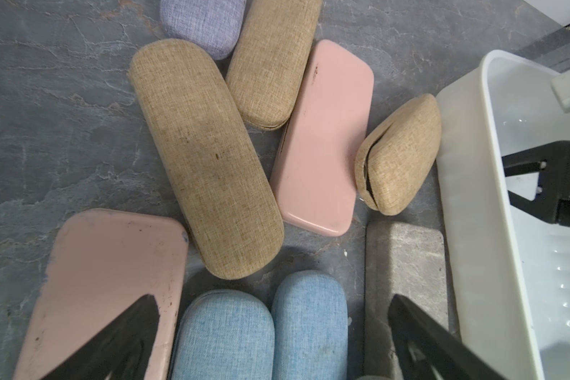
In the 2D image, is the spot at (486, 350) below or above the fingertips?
Below.
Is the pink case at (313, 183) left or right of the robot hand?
Right.
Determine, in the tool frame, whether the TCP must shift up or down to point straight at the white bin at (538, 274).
Down.
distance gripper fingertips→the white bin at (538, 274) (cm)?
Roughly 43.1 cm.
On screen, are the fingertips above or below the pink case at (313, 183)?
Below.
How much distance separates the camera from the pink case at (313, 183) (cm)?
Roughly 18.9 cm.
